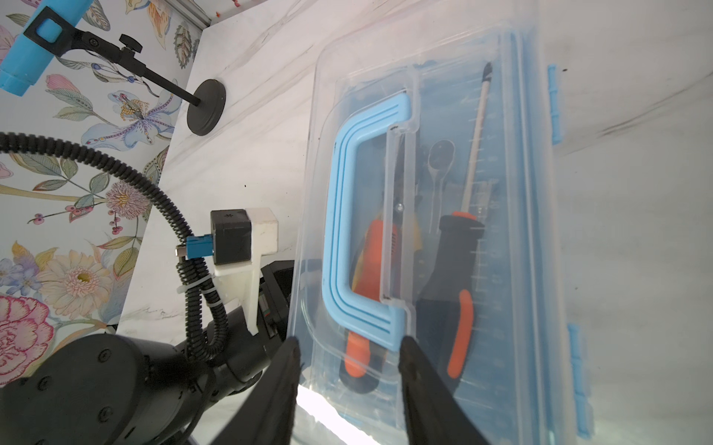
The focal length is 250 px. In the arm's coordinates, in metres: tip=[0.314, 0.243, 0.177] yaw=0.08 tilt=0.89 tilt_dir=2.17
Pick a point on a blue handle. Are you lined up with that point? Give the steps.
Blue handle: at (372, 319)
Where the gripper would land if lowered straight down: (384, 335)
Gap right in the image ≈ -0.006 m
Gap up in the image ≈ 0.007 m
Image right, in the arm's axes = (cos(yaw), sin(yaw)) = (cos(0.08), sin(0.08)) = (0.997, 0.080)
Image up, in the arm's axes = (-sin(yaw), cos(yaw)) = (-0.080, 0.997)
Move = gap right · image right + gap up · image up = -0.006 · (0.997, 0.080) + 0.007 · (-0.080, 0.997) = (-0.007, 0.006) m
Goal = tip + move = (0.314, 0.243) + (-0.007, 0.006) = (0.307, 0.249) m
Length of the move = √((-0.007)² + 0.006²) = 0.009 m
Lined up (within 0.02 m)? 0.009 < 0.02, so yes
